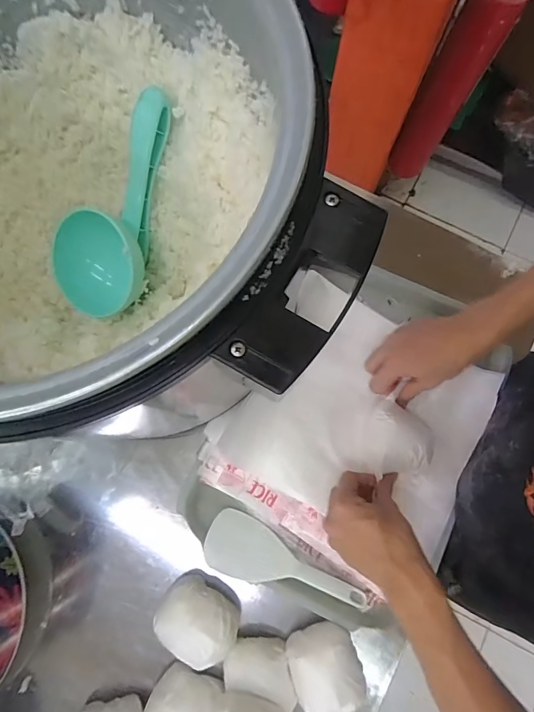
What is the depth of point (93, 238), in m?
0.350
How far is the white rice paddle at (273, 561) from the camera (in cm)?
45.5
